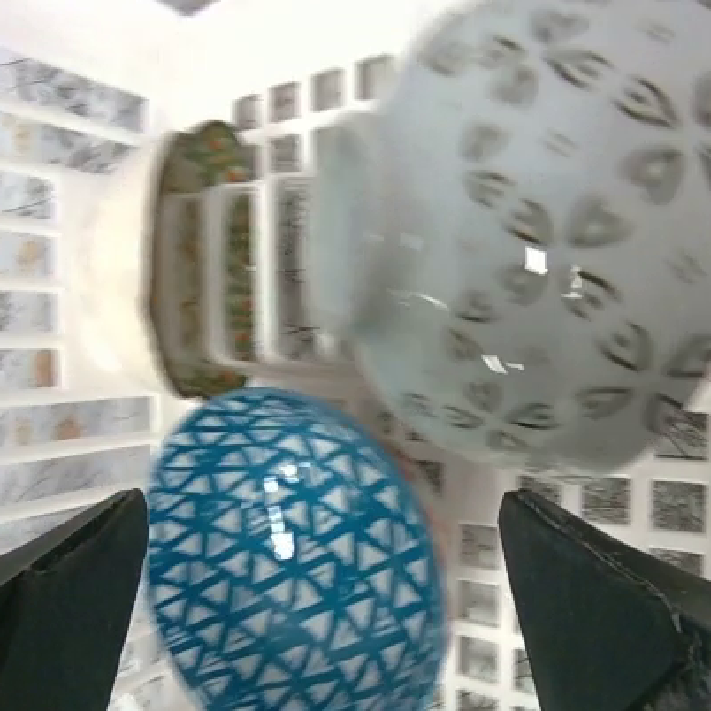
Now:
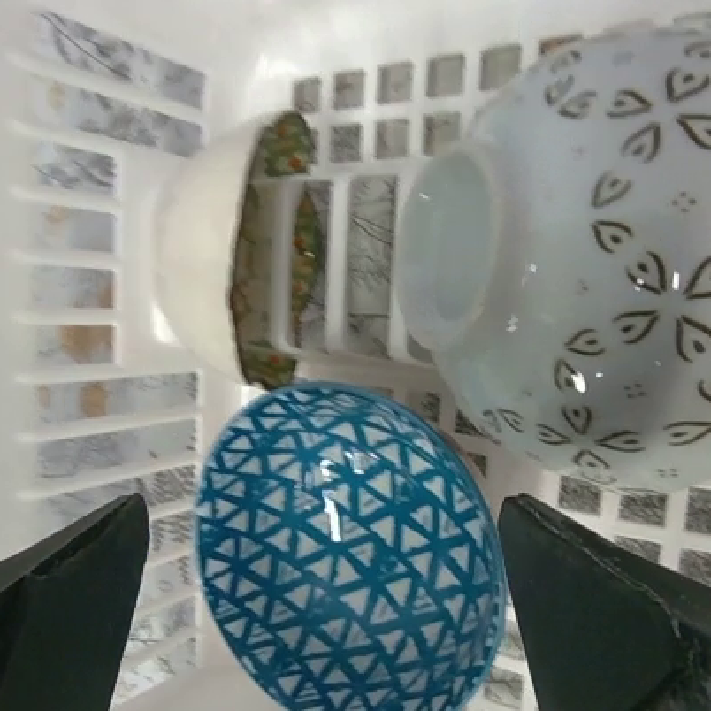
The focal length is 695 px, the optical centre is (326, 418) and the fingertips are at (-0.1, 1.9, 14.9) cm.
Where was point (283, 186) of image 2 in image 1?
[211, 196]
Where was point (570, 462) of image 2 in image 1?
[487, 447]
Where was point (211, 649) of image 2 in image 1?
[173, 686]
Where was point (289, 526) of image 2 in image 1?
[245, 549]
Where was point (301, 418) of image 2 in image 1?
[243, 431]
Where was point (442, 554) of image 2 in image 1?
[399, 570]
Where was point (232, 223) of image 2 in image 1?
[143, 229]
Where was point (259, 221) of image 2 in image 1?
[198, 237]
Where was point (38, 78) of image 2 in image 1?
out of view
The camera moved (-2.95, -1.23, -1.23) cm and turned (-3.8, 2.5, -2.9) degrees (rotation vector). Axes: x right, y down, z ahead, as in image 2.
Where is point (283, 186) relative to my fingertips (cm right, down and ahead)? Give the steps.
Match in image 1: (211, 196)
Lens distortion: small
With the camera's turn undone = (211, 196) rotated by (3.8, -2.5, 2.9) degrees = (189, 135)
Disparity in x = 189 - 283 = -94 px
Pixels from centre = 189 - 326 = -137 px
Depth = (focal length · move right - pixels from centre · move ahead) / disparity = (695 · (-2.95) - (-137) · (-1.23)) / (-94) = (-2050.25 - 168.51) / (-94) = -2218.76 / (-94) = 23.6 cm
Right of the camera = (x - centre x) · depth / focal length = (283 - 326) · 23.6 / 695 = -1.5 cm
Down from the camera = (y - centre y) · depth / focal length = (186 - 418) · 23.6 / 695 = -7.9 cm
From the fingertips = (right, down, depth) - fingertips = (-1.5, -7.9, 23.6) - (-0.1, 1.9, 14.9) = (-1.4, -9.8, 8.7) cm
Between the fingers? no
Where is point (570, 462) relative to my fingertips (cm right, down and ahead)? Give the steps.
Match in image 1: (487, 447)
Lens distortion: small
With the camera's turn undone = (487, 447) rotated by (3.8, -2.5, 2.9) degrees = (455, 408)
Disparity in x = 455 - 570 = -115 px
Pixels from centre = 455 - 326 = 129 px
Depth = (focal length · move right - pixels from centre · move ahead) / disparity = (695 · (-2.95) - 129 · (-1.23)) / (-115) = (-2050.25 - (-158.67)) / (-115) = -1891.58 / (-115) = 16.4 cm
Right of the camera = (x - centre x) · depth / focal length = (570 - 326) · 16.4 / 695 = 5.8 cm
Down from the camera = (y - centre y) · depth / focal length = (462 - 418) · 16.4 / 695 = 1.0 cm
From the fingertips = (right, down, depth) - fingertips = (5.8, 1.0, 16.4) - (-0.1, 1.9, 14.9) = (5.9, -0.9, 1.5) cm
Between the fingers? no
